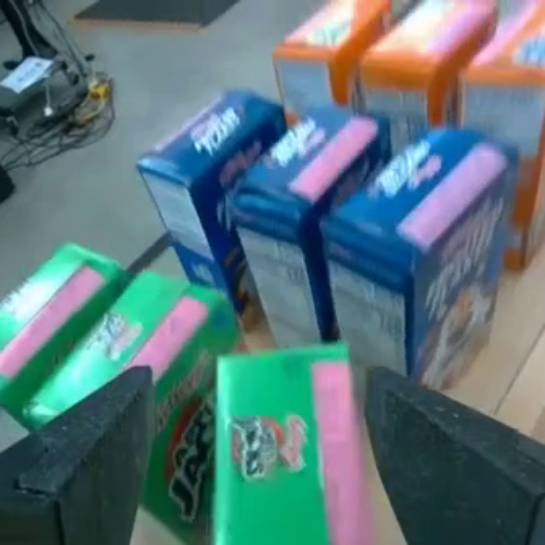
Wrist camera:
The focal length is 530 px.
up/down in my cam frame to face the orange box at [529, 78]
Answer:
Up
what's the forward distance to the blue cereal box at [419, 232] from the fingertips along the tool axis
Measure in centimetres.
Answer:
Approximately 8.2 centimetres
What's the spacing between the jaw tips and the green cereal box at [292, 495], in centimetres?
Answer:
Approximately 4.1 centimetres
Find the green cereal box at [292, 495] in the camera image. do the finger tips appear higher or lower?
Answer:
Higher
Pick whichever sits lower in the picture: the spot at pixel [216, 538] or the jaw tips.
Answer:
The spot at pixel [216, 538]
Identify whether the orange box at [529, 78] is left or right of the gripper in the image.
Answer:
Right
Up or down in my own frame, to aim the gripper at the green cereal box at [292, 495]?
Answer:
Down
